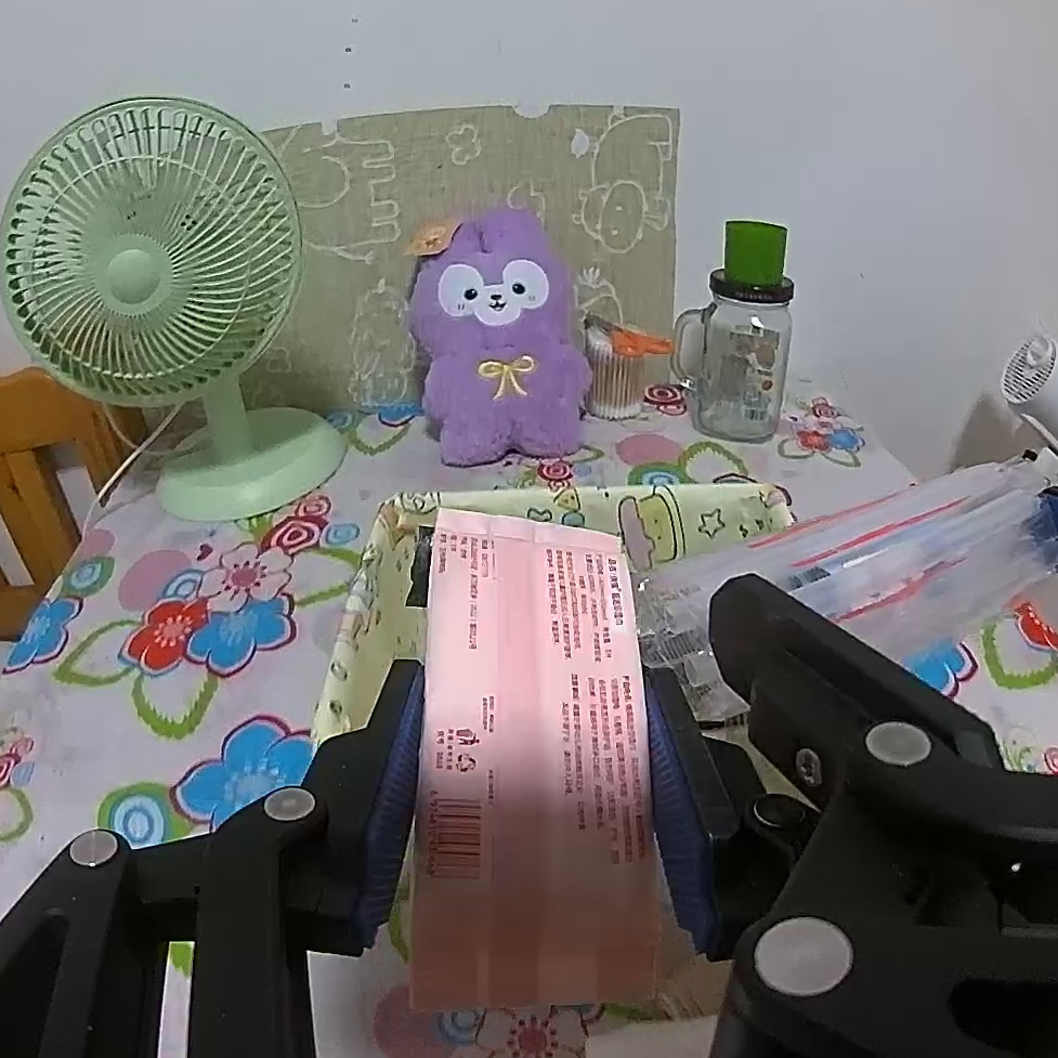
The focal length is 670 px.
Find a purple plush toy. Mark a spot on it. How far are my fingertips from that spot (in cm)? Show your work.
Where the fingertips would meet: at (526, 682), depth ≈ 13.1 cm
Purple plush toy: at (506, 384), depth ≈ 51.3 cm
Ahead = object depth − fingertip depth = 51.3 − 13.1 = 38.2 cm
Right of the fingertips ≈ -1.6 cm
Down from the fingertips ≈ -13.1 cm
Distance = √(ahead² + right² + down²) = √(38.2² + (-1.6)² + (-13.1)²) = 40.4 cm
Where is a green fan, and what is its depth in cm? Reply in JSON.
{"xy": [151, 238], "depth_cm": 32.9}
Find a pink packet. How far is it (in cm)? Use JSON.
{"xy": [535, 873], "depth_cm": 9.1}
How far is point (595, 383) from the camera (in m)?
0.589
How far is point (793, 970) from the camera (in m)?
0.039
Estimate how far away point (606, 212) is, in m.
0.577
